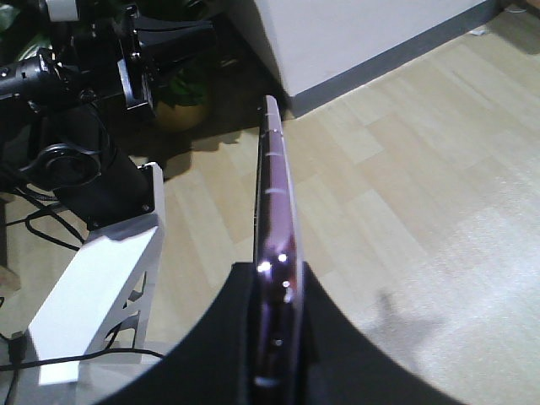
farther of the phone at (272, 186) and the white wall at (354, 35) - The white wall
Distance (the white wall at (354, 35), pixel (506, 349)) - 1.06m
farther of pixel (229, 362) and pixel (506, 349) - Pixel (506, 349)
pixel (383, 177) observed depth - 1.39m
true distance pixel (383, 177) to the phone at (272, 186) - 1.32m
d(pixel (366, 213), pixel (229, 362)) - 1.30m
